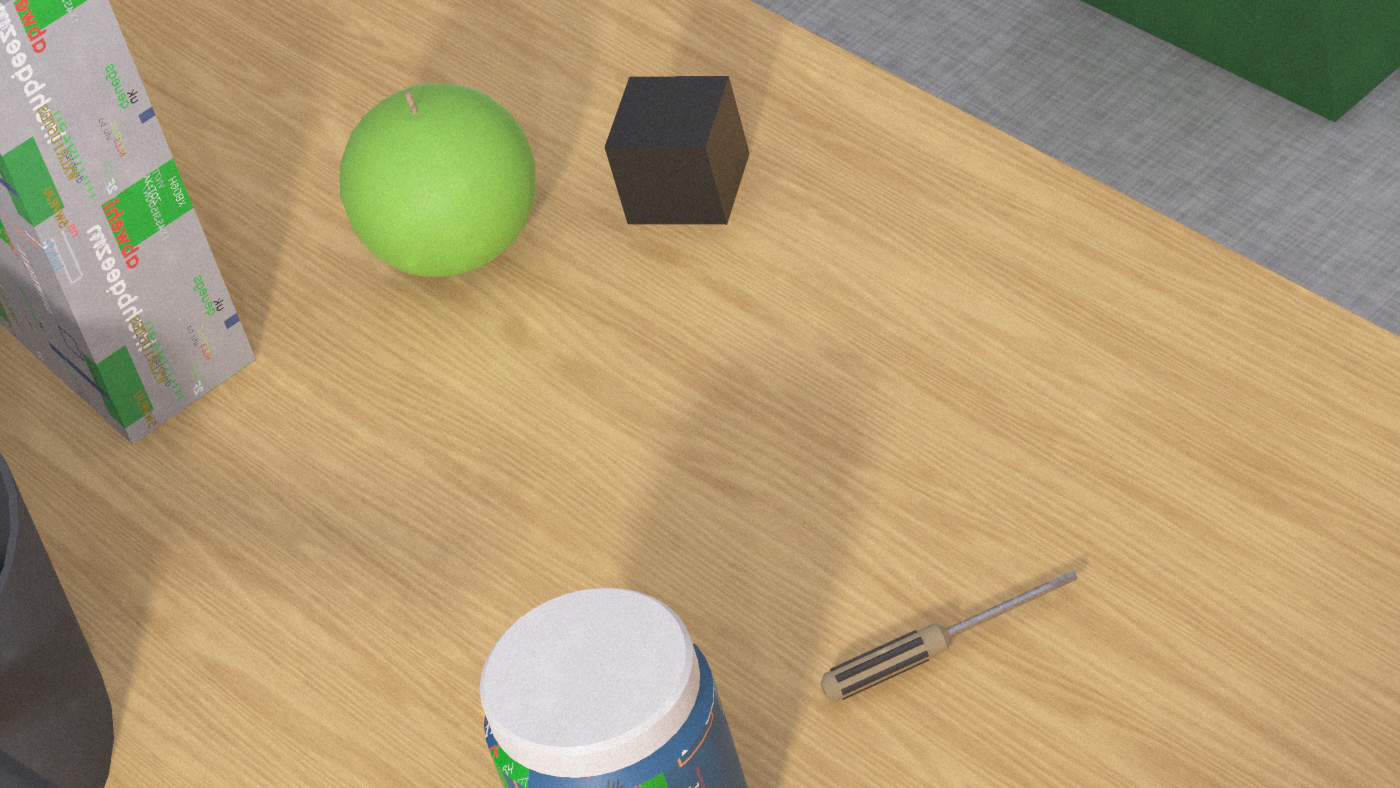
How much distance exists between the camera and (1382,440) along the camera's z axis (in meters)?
1.366

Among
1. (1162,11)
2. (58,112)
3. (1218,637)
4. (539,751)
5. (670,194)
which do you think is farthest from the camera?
(1162,11)

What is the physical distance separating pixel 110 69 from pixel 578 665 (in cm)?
32.6

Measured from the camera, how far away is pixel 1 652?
4.254 ft

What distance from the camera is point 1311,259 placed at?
93.77 inches

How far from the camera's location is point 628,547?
1.407 meters

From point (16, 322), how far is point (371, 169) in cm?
16.9

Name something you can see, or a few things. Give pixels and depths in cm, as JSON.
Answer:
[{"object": "screwdriver", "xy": [916, 647], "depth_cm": 133.0}]

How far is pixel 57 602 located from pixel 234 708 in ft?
0.270

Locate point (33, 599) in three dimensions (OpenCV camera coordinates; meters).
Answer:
(-0.232, 0.072, 1.320)

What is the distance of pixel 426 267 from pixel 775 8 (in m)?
1.196

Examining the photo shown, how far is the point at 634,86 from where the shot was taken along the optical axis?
152.9cm

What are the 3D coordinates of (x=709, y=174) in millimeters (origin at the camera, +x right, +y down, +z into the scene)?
(4, -87, 1504)

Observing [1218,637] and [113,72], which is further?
[113,72]

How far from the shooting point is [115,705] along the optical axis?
140.6 cm

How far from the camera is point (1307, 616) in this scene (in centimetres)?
131.6

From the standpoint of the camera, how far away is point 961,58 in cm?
258.9

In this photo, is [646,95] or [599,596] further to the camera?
[646,95]
